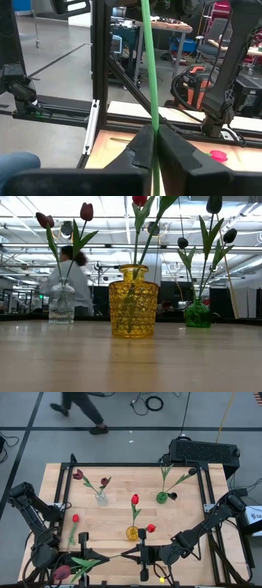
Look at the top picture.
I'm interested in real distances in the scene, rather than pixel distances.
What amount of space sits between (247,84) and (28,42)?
4.40 m

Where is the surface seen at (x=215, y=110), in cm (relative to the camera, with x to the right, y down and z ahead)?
(24.7, 3.7, 51.5)

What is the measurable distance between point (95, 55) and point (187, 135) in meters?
0.36

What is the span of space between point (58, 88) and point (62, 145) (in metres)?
1.13

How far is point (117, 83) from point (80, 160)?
2.32 metres

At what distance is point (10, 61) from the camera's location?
20.47 inches

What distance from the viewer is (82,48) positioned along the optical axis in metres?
4.41

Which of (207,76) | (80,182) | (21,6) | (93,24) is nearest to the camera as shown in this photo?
(80,182)

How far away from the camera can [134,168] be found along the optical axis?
0.06 metres

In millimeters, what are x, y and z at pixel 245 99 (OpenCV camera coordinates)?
(1288, 16, 1958)

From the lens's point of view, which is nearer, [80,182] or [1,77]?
[80,182]

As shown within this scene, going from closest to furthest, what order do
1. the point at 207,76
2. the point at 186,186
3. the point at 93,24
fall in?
the point at 186,186 < the point at 93,24 < the point at 207,76

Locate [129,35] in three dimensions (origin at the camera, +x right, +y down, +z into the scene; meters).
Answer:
(-0.011, -0.827, 2.406)

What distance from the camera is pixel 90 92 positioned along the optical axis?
2.53 m

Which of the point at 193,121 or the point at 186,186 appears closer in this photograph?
the point at 186,186

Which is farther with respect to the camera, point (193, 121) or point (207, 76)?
point (207, 76)

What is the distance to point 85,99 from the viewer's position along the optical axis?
7.667 ft

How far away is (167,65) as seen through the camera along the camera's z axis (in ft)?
9.08

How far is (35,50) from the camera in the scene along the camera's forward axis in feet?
12.57

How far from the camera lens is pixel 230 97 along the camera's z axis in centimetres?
51.2

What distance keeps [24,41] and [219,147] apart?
4.78 m

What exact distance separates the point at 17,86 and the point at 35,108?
0.09 meters

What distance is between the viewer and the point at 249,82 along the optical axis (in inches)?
81.89
